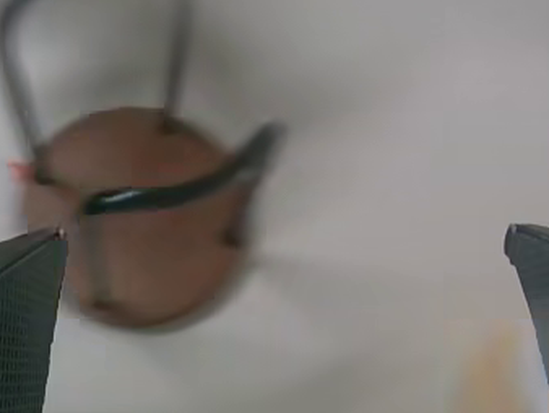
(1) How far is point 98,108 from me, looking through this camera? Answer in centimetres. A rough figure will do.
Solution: It's about 31 centimetres away.
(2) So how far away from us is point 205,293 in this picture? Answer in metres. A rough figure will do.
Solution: I'd say 0.29 metres.
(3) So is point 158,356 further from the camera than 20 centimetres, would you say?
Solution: yes
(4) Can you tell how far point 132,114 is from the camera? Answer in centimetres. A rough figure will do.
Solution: Looks like 31 centimetres.
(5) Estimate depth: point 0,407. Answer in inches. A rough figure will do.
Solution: Roughly 3 inches.
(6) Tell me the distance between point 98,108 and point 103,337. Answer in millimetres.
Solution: It comes to 110 millimetres.
